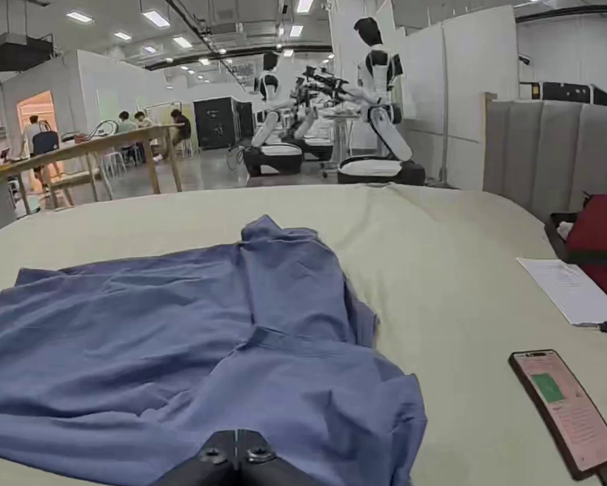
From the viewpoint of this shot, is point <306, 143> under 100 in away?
no
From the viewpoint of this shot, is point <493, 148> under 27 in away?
no
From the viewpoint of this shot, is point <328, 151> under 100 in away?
no
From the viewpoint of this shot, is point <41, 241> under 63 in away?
yes
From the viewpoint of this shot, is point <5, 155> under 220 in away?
yes
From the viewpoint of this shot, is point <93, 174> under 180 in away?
yes
